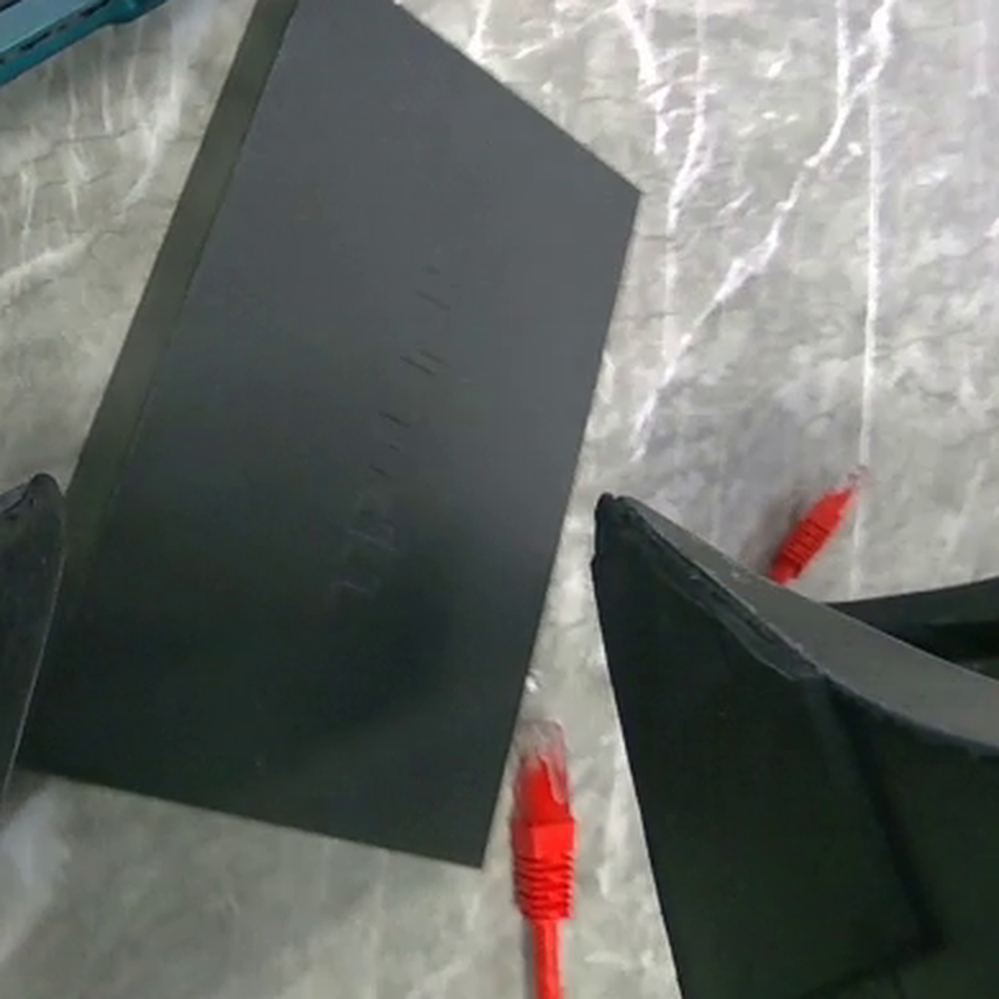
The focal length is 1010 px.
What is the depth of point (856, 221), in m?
0.35
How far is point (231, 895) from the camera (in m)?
0.20
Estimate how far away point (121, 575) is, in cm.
16.2
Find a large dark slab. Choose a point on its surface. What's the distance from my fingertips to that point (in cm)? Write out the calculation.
Where the fingertips would meet: at (325, 513), depth: about 14.9 cm
Large dark slab: at (326, 475), depth: about 18.7 cm
Ahead = object depth - fingertip depth = 18.7 - 14.9 = 3.8 cm
Right of the fingertips: about -0.1 cm
Down from the fingertips: about -0.3 cm
Distance = sqrt(ahead^2 + right^2 + down^2) = sqrt(3.8^2 + (-0.1)^2 + (-0.3)^2) = 3.8 cm
